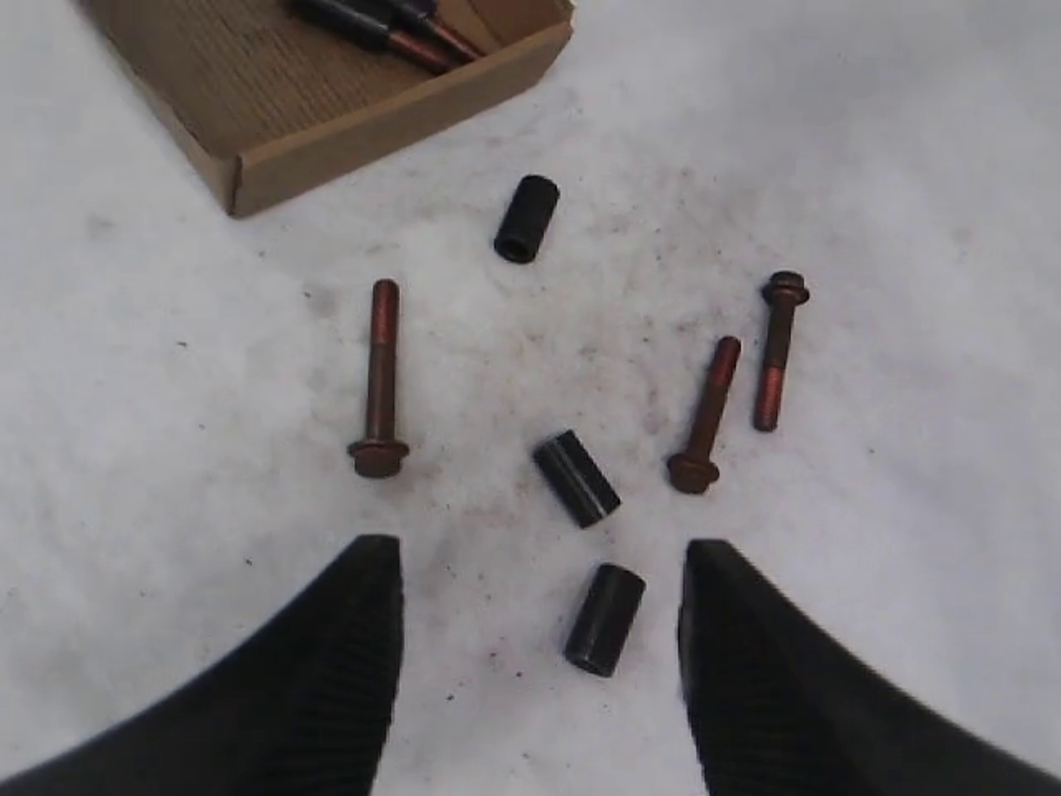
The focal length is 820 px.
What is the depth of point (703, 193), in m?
0.378
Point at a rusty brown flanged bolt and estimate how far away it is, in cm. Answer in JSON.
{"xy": [377, 456], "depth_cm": 26.9}
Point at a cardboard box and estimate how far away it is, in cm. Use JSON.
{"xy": [271, 103], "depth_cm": 31.7}
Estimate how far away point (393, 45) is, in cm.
33.9
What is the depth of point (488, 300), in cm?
32.0
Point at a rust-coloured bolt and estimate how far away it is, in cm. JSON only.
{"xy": [786, 291], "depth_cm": 36.0}
